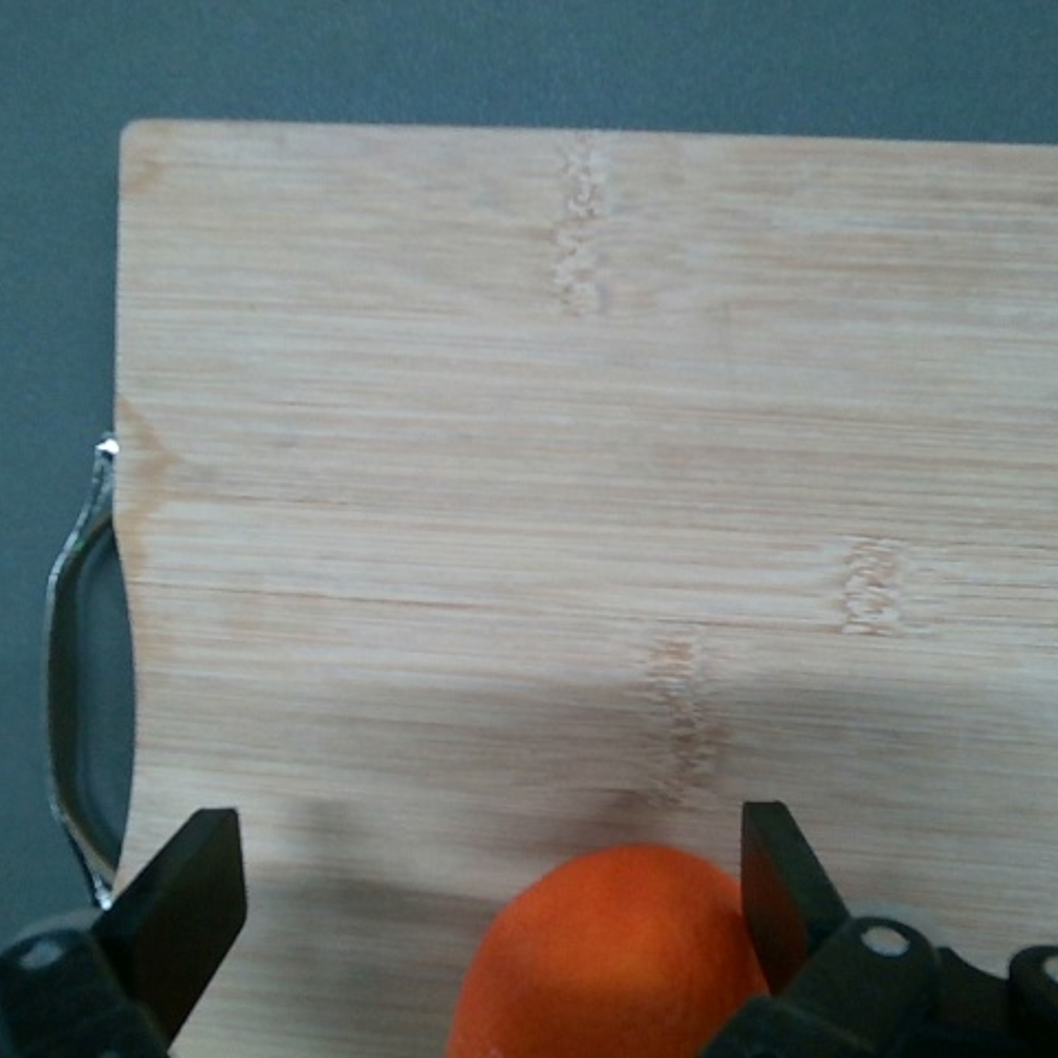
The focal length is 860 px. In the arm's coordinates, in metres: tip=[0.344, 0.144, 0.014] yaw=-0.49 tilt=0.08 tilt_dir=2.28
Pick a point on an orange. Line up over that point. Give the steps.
Orange: at (609, 959)
Where the gripper would land: (501, 843)
Gap right in the picture ~ 0.022 m
Gap up in the picture ~ -0.004 m
Picture right, in the arm's axes = (cos(yaw), sin(yaw)) = (cos(-0.49), sin(-0.49)) = (0.882, -0.471)
Picture up, in the arm's axes = (-sin(yaw), cos(yaw)) = (0.471, 0.882)
Move = gap right * picture right + gap up * picture up = 0.022 * (0.882, -0.471) + (-0.004) * (0.471, 0.882) = (0.018, -0.014) m
Target = tip + move = (0.344, 0.144) + (0.018, -0.014) = (0.362, 0.130) m
Distance to move = sqrt(0.018**2 + (-0.014)**2) = 0.023 m
Lined up to begin with (within 0.02 m)? 0.023 >= 0.02, so no
